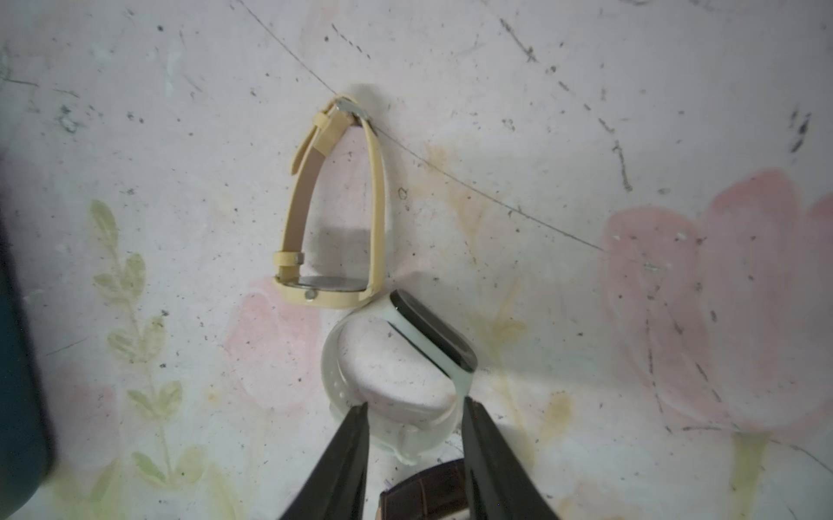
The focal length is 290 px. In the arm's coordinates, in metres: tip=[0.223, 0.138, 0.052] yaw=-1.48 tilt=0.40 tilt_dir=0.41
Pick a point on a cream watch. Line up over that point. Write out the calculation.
Cream watch: pixel (322, 291)
Spot straight below the gripper: (425, 360)
Gap right in the image ~ -0.035 m
Gap up in the image ~ 0.036 m
Image right, in the arm's axes = (cos(yaw), sin(yaw)) = (cos(-1.48), sin(-1.48)) = (0.091, -0.996)
Image up, in the arm's axes = (-sin(yaw), cos(yaw)) = (0.996, 0.091)
Move = gap right * image right + gap up * image up = -0.035 * (0.091, -0.996) + 0.036 * (0.996, 0.091) = (0.033, 0.038) m
Goal = tip + move = (0.223, 0.138) + (0.033, 0.038) = (0.256, 0.176) m
Distance to move = sqrt(0.033**2 + 0.038**2) = 0.050 m
Lined up to begin with (within 0.02 m)? 0.050 >= 0.02, so no
